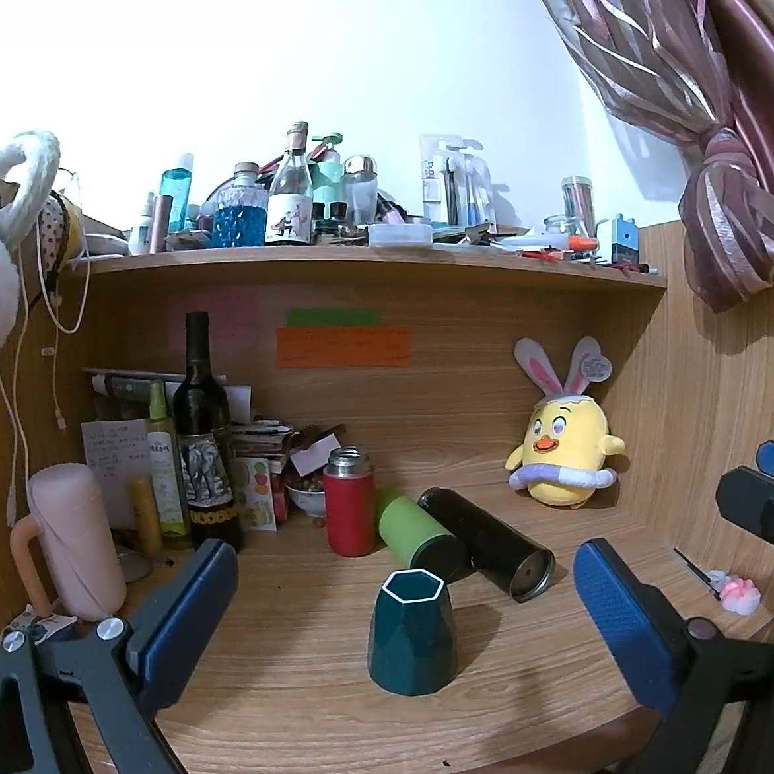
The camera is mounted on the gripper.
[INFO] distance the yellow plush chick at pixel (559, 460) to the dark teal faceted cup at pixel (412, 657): 394 millimeters.
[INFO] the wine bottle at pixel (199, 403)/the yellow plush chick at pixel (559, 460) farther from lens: The yellow plush chick.
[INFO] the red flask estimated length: 133 millimeters.
